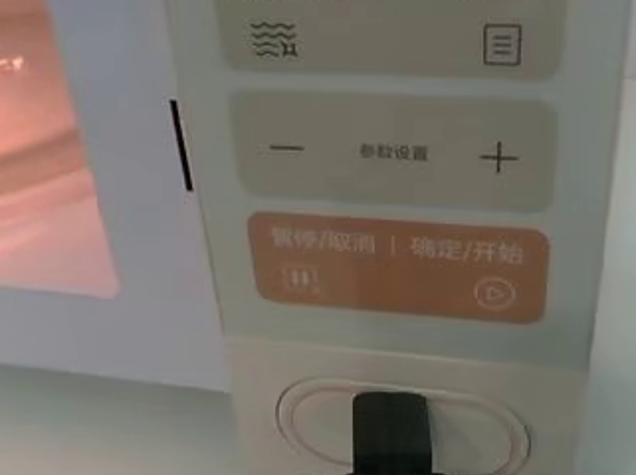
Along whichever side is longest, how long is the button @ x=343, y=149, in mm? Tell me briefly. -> Physically, the button @ x=343, y=149 is about 58 mm in length.
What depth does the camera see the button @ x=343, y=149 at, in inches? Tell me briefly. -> The distance between the lens and the button @ x=343, y=149 is 5.6 in.
